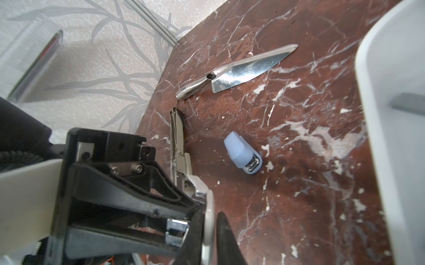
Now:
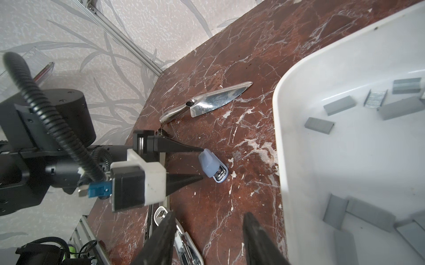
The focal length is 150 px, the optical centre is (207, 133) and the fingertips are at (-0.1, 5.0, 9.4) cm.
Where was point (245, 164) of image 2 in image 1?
[286, 154]
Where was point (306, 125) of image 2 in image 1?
[394, 105]
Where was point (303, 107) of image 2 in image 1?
[391, 78]
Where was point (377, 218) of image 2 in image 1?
out of view
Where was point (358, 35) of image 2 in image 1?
out of view
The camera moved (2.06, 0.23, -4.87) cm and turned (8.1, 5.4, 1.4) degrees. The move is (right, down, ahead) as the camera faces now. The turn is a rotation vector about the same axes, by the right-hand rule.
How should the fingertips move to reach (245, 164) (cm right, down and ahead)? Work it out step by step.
Same point in image 1: (286, 154)
Lens distortion: small
Without the rotation = (286, 154) rotated by (-8.1, -5.4, -1.4) degrees = (271, 173)
Parallax in x = 271 - 245 = 26 px
Pixels from centre = 271 - 207 = 64 px
Depth = (focal length * move right - pixels from centre * move ahead) / parallax = (150 * 2.06 - 64 * (-4.87)) / 26 = (309 - (-311.68)) / 26 = 620.68 / 26 = 23.9 cm
Right of the camera ~ 6.1 cm
Down from the camera ~ 4.7 cm
From the fingertips = (right, down, depth) - fingertips = (6.1, 4.7, 23.9) - (-0.1, 5.0, 9.4) = (6.2, -0.3, 14.5) cm
Is that point where the fingertips would close? no
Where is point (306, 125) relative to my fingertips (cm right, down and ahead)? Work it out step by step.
Same point in image 1: (394, 105)
Lens distortion: small
Without the rotation = (394, 105) rotated by (-8.1, -5.4, -1.4) degrees = (359, 124)
Parallax in x = 359 - 306 = 53 px
Pixels from centre = 359 - 207 = 152 px
Depth = (focal length * move right - pixels from centre * move ahead) / parallax = (150 * 2.06 - 152 * (-4.87)) / 53 = (309 - (-740.24)) / 53 = 1049.24 / 53 = 19.8 cm
Right of the camera = (x - centre x) * depth / focal length = (306 - 207) * 19.8 / 150 = 13.1 cm
Down from the camera = (y - centre y) * depth / focal length = (125 - 133) * 19.8 / 150 = -1.1 cm
From the fingertips = (right, down, depth) - fingertips = (13.1, -1.1, 19.8) - (-0.1, 5.0, 9.4) = (13.2, -6.1, 10.4) cm
Is that point where the fingertips would close? no
